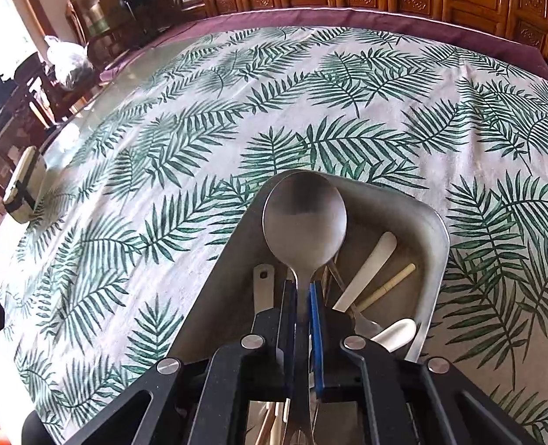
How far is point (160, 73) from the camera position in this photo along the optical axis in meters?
0.50

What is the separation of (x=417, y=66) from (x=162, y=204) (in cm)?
39.2

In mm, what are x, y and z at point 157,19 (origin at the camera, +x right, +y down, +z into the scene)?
(-786, -1281, 1232)

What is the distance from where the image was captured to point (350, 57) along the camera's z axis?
0.35 meters

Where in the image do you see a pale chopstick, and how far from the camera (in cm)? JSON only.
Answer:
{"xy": [386, 287], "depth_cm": 17.1}

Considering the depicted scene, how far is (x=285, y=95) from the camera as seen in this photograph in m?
0.32

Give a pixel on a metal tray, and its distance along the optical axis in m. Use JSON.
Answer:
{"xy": [430, 243], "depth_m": 0.148}

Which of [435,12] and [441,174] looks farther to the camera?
[435,12]

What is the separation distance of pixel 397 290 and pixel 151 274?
20.9 cm

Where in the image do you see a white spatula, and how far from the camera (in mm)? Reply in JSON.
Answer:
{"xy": [368, 269], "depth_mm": 173}

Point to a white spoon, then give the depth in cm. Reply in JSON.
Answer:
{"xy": [399, 333], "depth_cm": 13.1}

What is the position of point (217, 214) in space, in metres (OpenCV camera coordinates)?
(-0.052, -0.007, 0.244)

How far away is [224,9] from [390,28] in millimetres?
932

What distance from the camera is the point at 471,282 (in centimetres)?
15.8

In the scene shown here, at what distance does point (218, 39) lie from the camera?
526 mm

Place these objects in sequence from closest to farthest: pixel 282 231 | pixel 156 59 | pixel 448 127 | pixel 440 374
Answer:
pixel 440 374, pixel 282 231, pixel 448 127, pixel 156 59

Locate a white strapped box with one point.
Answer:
[25, 186]

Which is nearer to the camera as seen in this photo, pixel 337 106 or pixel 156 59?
pixel 337 106

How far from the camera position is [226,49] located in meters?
0.47

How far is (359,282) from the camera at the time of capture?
0.554 feet

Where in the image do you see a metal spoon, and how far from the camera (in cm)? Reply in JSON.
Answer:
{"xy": [305, 221], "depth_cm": 13.6}

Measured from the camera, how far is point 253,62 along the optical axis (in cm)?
40.1

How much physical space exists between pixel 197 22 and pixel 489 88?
1450 millimetres
